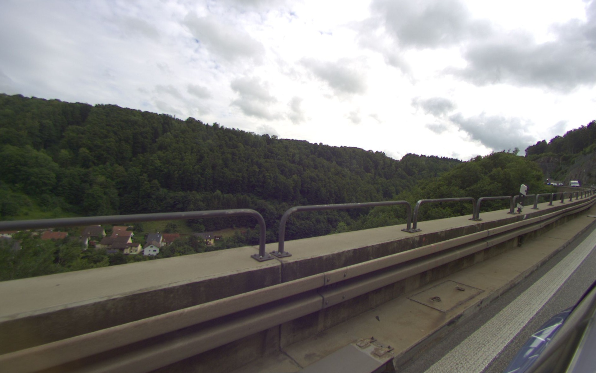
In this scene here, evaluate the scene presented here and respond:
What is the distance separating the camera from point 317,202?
2.87 m

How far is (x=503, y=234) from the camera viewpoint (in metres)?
5.74

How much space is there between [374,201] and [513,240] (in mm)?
5122

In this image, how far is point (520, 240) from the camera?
275 inches

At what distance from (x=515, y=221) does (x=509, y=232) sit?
0.32 meters

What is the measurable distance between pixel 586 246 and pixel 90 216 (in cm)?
1016

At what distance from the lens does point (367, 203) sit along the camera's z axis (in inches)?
134

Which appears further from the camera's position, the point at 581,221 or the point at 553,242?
the point at 581,221

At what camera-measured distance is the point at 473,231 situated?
16.9 feet

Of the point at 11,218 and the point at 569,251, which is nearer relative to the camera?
the point at 11,218

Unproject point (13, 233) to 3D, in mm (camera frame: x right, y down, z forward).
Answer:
(-10407, 1795, 11435)

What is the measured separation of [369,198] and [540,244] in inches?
252

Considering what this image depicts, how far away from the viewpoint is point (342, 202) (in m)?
3.13

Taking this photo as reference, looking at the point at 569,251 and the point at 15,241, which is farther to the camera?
the point at 15,241

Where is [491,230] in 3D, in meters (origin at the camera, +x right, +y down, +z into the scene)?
(3.27, 0.75, 5.08)

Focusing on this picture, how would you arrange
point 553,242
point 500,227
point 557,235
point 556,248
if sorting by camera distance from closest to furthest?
point 500,227, point 556,248, point 553,242, point 557,235

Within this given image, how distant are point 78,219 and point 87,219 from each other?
0.14ft

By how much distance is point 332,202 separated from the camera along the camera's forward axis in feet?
9.98

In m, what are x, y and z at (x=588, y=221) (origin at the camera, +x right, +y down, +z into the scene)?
(11.19, 1.42, 11.73)

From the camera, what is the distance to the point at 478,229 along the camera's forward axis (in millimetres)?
5267

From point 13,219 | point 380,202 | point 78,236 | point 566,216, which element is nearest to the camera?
point 13,219

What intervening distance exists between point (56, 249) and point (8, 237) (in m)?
1.66

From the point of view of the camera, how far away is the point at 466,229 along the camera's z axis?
4992 mm
